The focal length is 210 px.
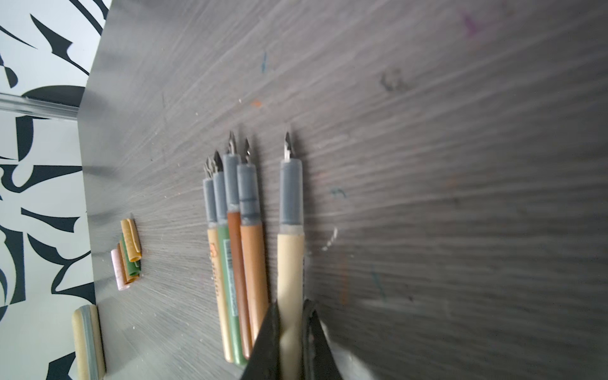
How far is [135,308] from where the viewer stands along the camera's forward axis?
0.313 m

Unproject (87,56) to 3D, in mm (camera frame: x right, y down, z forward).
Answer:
(-434, -271, 454)

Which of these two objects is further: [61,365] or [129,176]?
[61,365]

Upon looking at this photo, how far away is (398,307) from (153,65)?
0.273 metres

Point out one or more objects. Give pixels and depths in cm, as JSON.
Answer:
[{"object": "cream pen", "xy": [289, 257], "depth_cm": 8.7}]

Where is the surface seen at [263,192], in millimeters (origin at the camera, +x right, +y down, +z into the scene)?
(-16, 0, 119)

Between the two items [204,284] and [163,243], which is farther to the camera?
[163,243]

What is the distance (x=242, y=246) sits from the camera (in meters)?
0.115

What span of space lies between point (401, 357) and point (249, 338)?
0.081 metres

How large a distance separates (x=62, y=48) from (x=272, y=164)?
0.610 metres

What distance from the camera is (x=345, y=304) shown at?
0.291 ft

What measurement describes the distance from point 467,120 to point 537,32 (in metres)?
0.021

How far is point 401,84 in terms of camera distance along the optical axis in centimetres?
7.1

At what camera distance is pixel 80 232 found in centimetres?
61.8

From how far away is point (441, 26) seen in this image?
0.064 metres

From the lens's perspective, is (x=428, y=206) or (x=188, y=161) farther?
(x=188, y=161)

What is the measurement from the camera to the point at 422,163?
69 mm

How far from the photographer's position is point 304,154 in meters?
0.098
